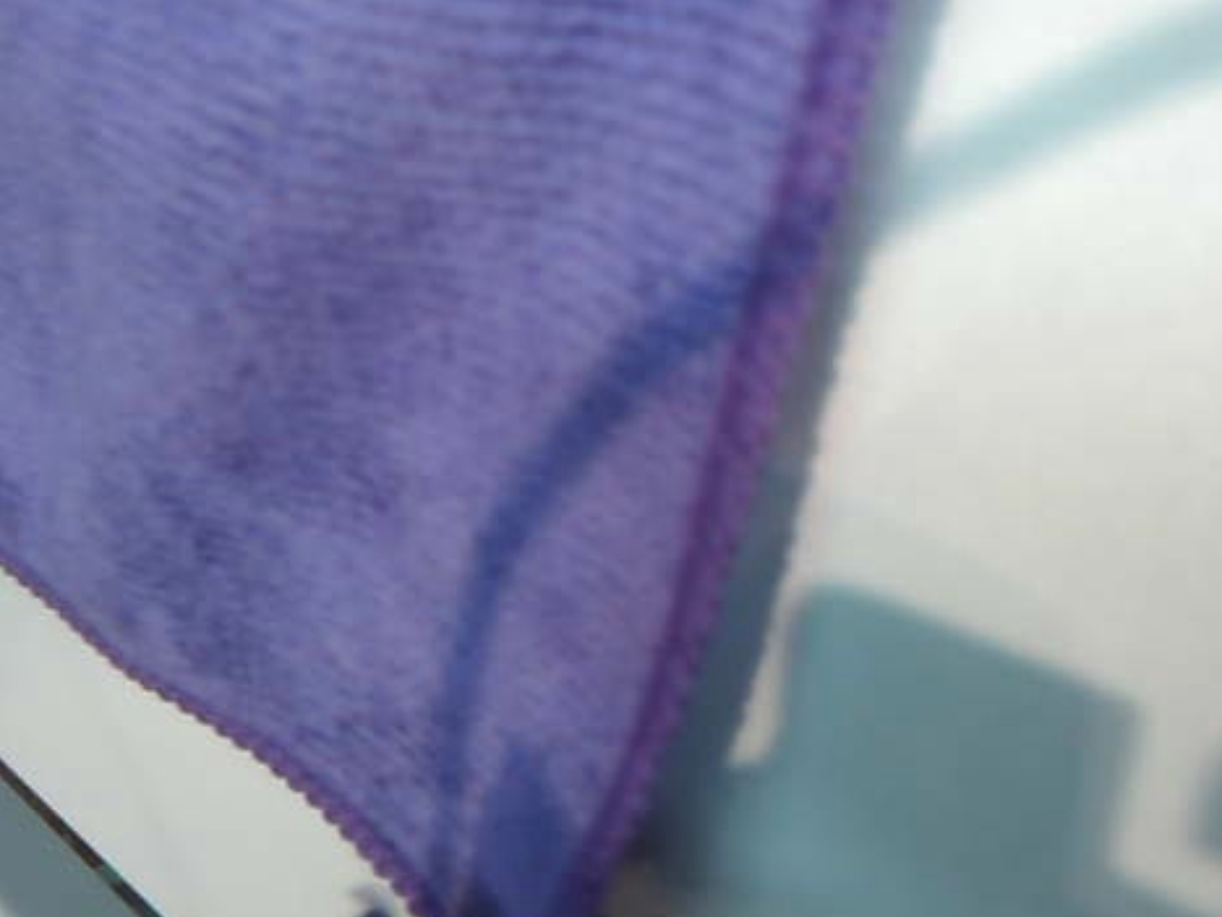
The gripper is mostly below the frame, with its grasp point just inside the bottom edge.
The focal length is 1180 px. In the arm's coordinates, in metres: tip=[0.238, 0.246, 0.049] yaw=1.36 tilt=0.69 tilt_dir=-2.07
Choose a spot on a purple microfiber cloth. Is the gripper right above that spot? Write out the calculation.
Purple microfiber cloth: pixel (296, 225)
Spot straight below the gripper: (569, 847)
Offset right in the picture ≈ -0.027 m
Offset up in the picture ≈ 0.051 m
Picture right, in the arm's axes = (cos(yaw), sin(yaw)) = (cos(1.36), sin(1.36)) = (0.209, 0.978)
Picture up, in the arm's axes = (-sin(yaw), cos(yaw)) = (-0.978, 0.209)
Move = offset right × picture right + offset up × picture up = -0.027 × (0.209, 0.978) + 0.051 × (-0.978, 0.209) = (-0.056, -0.016) m
Goal = tip + move = (0.238, 0.246) + (-0.056, -0.016) = (0.182, 0.230) m
Length of the move = √((-0.056)² + (-0.016)²) = 0.058 m
Lined up (within 0.02 m)? 0.058 ≥ 0.02, so no
